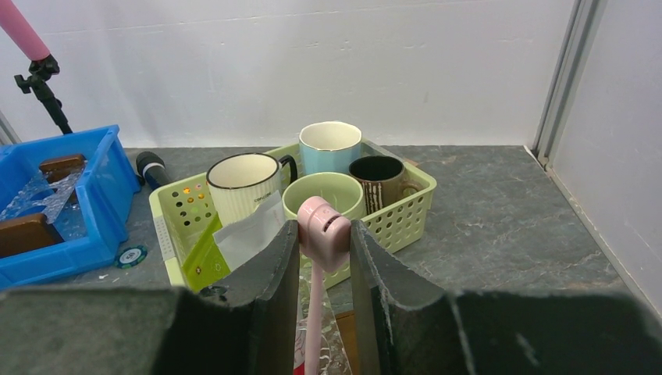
lateral move to align with the blue bin at (106, 185): Left: 309 mm.
the tray at (180, 201) horizontal side vs hand: Left.
end effector tip to the pink toothbrush at (325, 226) distance: 16 mm.
axial distance tip to the tray at (180, 201): 185 mm.
